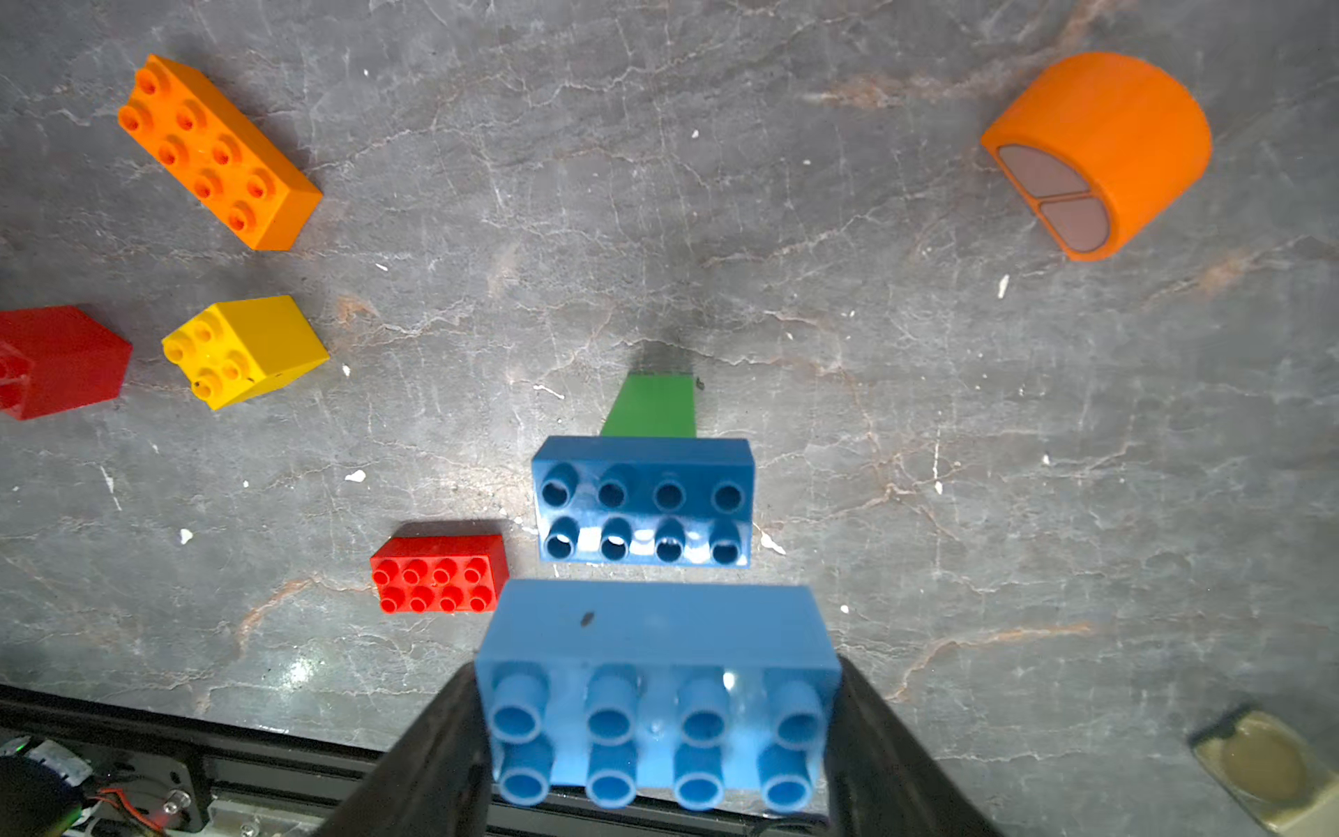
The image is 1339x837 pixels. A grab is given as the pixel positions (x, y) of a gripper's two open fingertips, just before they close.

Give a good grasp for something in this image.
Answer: [[240, 409], [289, 272]]

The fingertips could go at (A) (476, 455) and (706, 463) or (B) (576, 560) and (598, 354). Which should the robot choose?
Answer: B

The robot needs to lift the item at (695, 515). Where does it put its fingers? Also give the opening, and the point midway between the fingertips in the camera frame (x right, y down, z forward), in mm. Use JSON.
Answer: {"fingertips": [[524, 458], [779, 482]], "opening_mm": 86, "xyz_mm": [-2, 16, 158]}

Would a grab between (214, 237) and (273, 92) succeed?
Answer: Yes

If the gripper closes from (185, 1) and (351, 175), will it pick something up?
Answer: No

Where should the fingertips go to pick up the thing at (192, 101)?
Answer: [[207, 214], [268, 106]]

